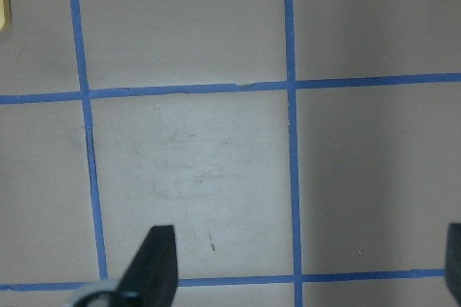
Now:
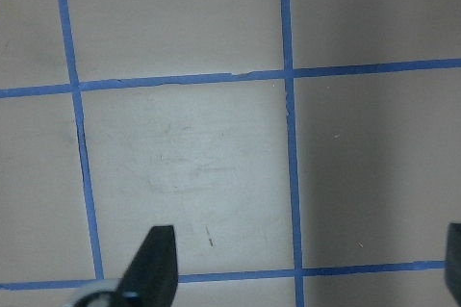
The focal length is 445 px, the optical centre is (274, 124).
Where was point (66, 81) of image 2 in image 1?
[77, 88]
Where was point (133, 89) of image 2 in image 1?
[141, 97]
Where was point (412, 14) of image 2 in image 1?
[411, 30]
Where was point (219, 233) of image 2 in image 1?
[222, 238]
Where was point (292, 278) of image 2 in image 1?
[291, 284]
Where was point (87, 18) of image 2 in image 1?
[98, 29]
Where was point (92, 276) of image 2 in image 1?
[96, 278]
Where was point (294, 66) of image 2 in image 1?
[297, 78]
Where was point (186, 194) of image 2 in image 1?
[190, 200]
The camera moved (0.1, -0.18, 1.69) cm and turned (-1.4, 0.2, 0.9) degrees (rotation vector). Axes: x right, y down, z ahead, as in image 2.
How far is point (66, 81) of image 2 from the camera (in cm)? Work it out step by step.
Same point in image 1: (77, 88)
Lens distortion: small
Corrected for the turn = (77, 88) rotated by (1.4, -0.2, -0.9) degrees = (74, 80)
Shift in x = 74 - 66 = 8 px, too small to triangulate
Estimated depth ≈ 49.3 cm
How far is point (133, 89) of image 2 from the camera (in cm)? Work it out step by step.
Same point in image 1: (141, 97)
Lens distortion: small
Corrected for the turn = (141, 97) rotated by (1.4, -0.2, -0.9) degrees = (139, 88)
Shift in x = 139 - 133 = 6 px, too small to triangulate
Estimated depth ≈ 49.5 cm
